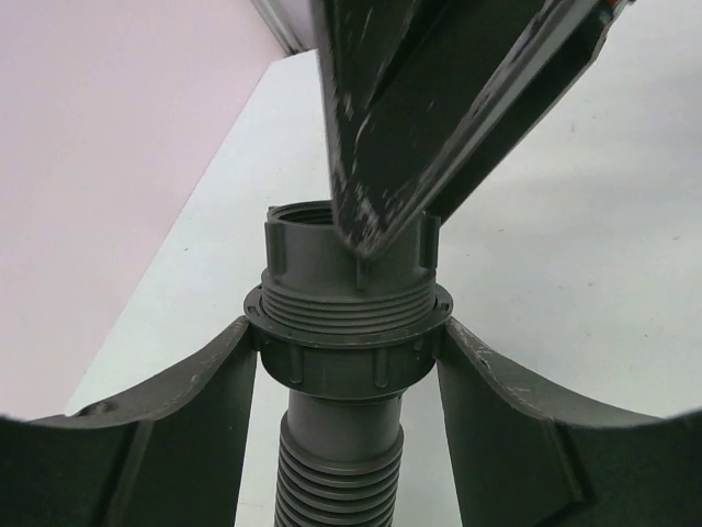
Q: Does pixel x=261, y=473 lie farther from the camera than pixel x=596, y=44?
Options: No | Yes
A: Yes
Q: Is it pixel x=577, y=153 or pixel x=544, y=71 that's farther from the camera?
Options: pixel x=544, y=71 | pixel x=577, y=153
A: pixel x=577, y=153
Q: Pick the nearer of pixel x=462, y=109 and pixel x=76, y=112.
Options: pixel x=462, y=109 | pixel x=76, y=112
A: pixel x=462, y=109
